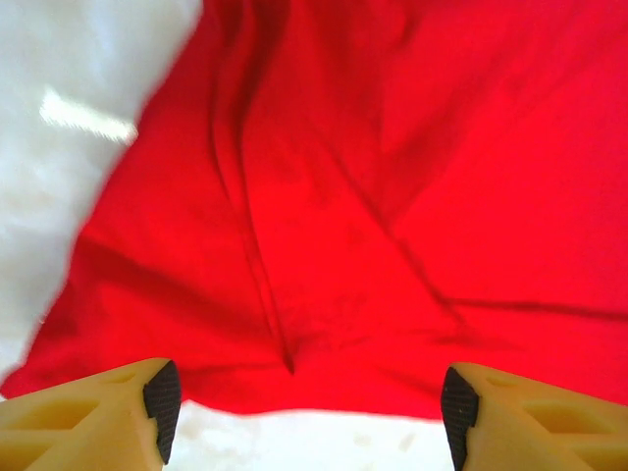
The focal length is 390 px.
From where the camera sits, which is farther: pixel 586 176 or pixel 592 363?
pixel 592 363

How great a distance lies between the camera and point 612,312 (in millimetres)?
271

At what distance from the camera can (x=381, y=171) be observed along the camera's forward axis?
7.70 inches

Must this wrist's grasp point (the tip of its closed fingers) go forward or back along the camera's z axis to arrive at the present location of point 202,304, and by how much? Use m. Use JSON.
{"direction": "forward", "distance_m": 0.094}

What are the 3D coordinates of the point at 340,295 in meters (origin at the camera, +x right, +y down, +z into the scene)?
(0.018, 0.030, 0.206)

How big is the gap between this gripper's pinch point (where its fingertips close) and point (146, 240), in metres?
0.111

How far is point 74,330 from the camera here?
0.167 metres

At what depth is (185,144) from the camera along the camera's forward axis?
0.540 ft

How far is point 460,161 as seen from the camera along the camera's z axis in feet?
0.664

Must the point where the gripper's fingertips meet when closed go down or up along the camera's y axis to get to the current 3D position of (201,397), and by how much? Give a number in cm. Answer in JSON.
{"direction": "down", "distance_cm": 4.8}

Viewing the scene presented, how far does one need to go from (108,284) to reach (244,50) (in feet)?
0.393

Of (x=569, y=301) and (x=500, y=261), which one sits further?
(x=569, y=301)

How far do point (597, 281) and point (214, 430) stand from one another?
26.1 centimetres

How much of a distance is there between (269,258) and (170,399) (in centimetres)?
10.5

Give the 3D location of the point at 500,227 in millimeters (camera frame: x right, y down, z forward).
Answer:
(112, -7, 222)

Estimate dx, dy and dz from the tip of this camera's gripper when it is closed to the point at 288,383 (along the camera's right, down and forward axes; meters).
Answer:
(-0.011, 0.045, 0.117)

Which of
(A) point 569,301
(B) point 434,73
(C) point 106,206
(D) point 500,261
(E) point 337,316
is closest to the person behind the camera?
(C) point 106,206

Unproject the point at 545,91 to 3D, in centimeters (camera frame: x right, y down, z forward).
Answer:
(12.8, -8.0, 20.6)

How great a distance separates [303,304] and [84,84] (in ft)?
0.457

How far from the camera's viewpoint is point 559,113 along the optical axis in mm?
213

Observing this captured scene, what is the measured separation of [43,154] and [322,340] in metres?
0.157

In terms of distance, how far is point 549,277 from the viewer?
243mm

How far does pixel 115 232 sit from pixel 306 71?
0.110 m

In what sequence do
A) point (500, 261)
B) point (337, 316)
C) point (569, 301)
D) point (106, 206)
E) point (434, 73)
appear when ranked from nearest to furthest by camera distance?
point (106, 206) < point (434, 73) < point (337, 316) < point (500, 261) < point (569, 301)

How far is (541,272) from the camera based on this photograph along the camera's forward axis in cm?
24.0

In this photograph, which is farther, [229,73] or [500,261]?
[500,261]

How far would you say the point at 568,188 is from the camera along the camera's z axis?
0.751 ft
